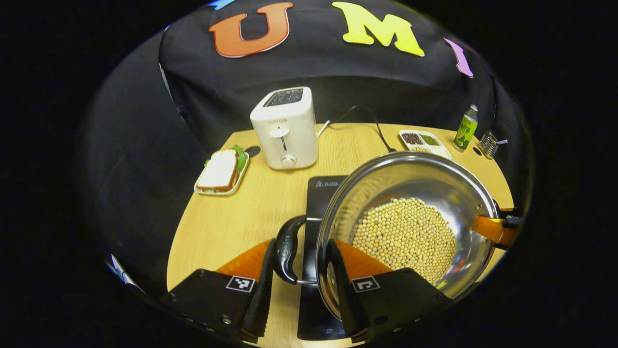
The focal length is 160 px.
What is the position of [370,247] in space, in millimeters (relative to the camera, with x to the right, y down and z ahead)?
(78, 101, 166)

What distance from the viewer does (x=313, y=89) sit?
0.45 metres

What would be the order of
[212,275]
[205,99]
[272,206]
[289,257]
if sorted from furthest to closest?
[205,99], [272,206], [289,257], [212,275]

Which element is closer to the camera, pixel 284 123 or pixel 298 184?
pixel 284 123

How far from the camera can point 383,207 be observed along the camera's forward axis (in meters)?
0.20

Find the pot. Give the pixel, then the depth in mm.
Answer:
(411, 227), 172 mm

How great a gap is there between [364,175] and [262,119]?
20.2cm

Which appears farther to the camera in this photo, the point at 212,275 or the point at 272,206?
the point at 272,206

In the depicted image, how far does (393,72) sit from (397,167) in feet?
1.62

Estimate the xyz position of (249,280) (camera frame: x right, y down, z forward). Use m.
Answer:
(-0.035, 0.069, 0.067)

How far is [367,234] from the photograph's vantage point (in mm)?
180

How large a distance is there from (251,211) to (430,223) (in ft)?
1.05

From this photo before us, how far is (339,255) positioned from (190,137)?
73.2 centimetres

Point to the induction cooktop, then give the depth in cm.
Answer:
(321, 193), 25.0 cm

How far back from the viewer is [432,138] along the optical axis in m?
0.38

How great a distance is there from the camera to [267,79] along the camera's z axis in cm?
41.4

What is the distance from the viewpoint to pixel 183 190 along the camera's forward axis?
521mm

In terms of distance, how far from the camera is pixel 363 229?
0.19 m

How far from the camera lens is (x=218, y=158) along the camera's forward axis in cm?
35.1
